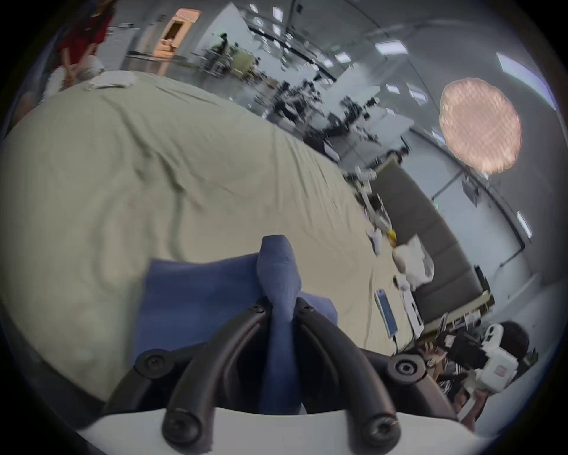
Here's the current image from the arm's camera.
Prompt: i need the depth for point (x=387, y=191)
Use cm. Format: JSON
Response: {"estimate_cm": 102.9}

Prompt: does point (x=246, y=136) sit closer to the lens than point (x=423, y=229) does
Format: JSON
Response: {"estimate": true}

Prompt: Is point (x=378, y=204) less than 200 cm away from where the picture was taken? Format: JSON
Response: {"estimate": true}

Prompt: Range to point (x=317, y=281), in cm? Format: JSON
Response: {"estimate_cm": 31.7}

Prompt: I want to know how far point (x=236, y=201) is from the camera. Use cm. Format: JSON
Response: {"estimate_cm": 31.4}

Prompt: Compute the depth of point (x=223, y=208) in camera coordinates. Use cm. Format: JSON
Response: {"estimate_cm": 28.4}

Prompt: What distance is there between point (x=223, y=208) and point (x=387, y=191), in cm? Format: JSON
Response: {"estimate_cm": 114.3}

